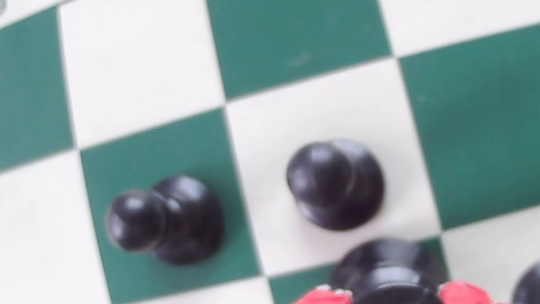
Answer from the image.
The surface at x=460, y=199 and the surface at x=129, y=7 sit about nine centimetres from each other.
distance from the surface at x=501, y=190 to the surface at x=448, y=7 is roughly four centimetres
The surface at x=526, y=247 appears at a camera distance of fourteen centimetres.
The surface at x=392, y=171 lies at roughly fifteen centimetres from the camera.
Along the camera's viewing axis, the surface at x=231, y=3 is sixteen centimetres out.
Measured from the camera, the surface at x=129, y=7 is sixteen centimetres away.
